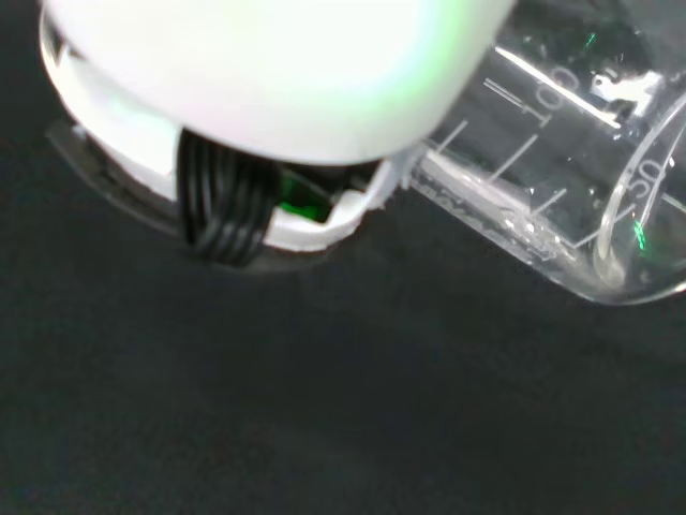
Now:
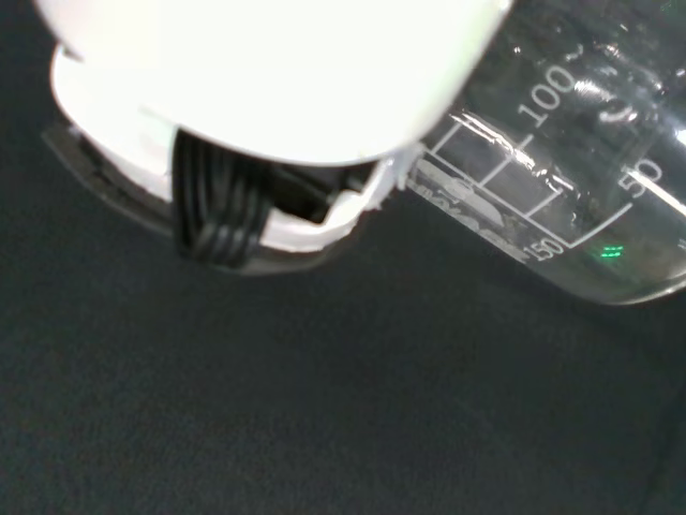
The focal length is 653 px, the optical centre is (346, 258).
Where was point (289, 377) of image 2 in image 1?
[347, 480]
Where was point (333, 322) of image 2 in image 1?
[396, 412]
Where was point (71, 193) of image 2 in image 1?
[115, 288]
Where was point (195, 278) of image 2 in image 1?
[237, 367]
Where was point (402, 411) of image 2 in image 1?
out of view
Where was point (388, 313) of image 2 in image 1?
[464, 400]
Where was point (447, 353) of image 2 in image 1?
[548, 449]
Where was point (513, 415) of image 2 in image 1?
out of view
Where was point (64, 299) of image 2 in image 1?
[104, 396]
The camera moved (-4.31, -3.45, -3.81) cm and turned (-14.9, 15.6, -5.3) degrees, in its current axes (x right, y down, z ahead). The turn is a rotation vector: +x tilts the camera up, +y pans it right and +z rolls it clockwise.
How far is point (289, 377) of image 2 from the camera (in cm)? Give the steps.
In image 1: (347, 480)
Lens distortion: small
With the camera's turn undone = (347, 480) rotated by (14.9, -15.6, 5.3) degrees = (156, 298)
Disparity in x = 156 - 289 = -133 px
Pixels from centre = 156 - 346 = -190 px
Depth = (focal length × move right - pixels from centre × move ahead) / disparity = (653 × (-4.31) - (-190) × (-3.81)) / (-133) = (-2814.43 - 723.9) / (-133) = -3538.33 / (-133) = 26.6 cm
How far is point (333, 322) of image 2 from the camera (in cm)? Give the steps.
In image 1: (396, 412)
Lens distortion: small
With the camera's turn undone = (396, 412) rotated by (14.9, -15.6, 5.3) degrees = (210, 235)
Disparity in x = 210 - 333 = -123 px
Pixels from centre = 210 - 346 = -136 px
Depth = (focal length × move right - pixels from centre × move ahead) / disparity = (653 × (-4.31) - (-136) × (-3.81)) / (-123) = (-2814.43 - 518.16) / (-123) = -3332.59 / (-123) = 27.1 cm
